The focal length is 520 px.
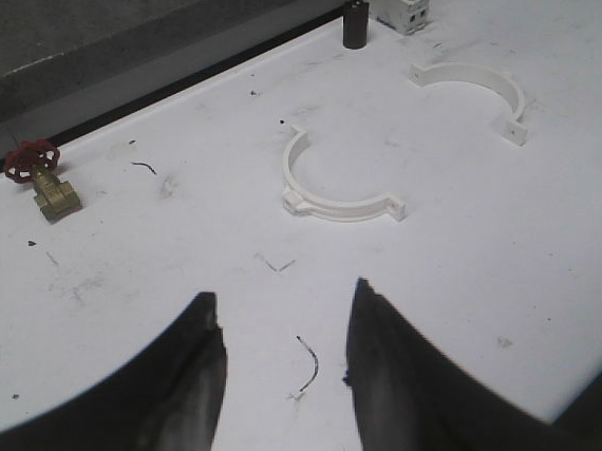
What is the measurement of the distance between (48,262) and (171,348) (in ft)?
1.326

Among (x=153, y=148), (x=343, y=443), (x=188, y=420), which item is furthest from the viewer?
(x=153, y=148)

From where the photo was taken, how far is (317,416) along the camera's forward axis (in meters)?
0.355

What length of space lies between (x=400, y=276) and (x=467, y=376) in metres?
0.343

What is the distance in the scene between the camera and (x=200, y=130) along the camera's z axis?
55.4 centimetres

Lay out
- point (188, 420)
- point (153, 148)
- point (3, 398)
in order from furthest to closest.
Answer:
1. point (153, 148)
2. point (3, 398)
3. point (188, 420)

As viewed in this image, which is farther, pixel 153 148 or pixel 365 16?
pixel 365 16

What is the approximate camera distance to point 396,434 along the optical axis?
9.0cm

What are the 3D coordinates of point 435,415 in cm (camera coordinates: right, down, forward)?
(1.9, 2.7, 7.4)

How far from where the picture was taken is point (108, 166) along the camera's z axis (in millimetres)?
523

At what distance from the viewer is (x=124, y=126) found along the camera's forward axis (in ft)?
1.847

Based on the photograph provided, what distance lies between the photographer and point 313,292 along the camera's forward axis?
1.373ft

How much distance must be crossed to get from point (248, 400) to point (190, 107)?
0.346 m

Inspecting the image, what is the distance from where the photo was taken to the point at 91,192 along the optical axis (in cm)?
50.0

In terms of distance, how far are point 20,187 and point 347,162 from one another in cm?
32.4

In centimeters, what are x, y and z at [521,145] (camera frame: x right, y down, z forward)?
(21.8, -8.0, 51.8)

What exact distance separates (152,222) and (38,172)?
11.9cm

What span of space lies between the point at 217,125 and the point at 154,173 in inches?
3.58

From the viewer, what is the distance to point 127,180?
1.668 feet

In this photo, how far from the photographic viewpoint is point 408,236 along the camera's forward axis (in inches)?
17.75

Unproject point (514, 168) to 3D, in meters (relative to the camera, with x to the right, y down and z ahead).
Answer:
(0.203, -0.054, 0.498)
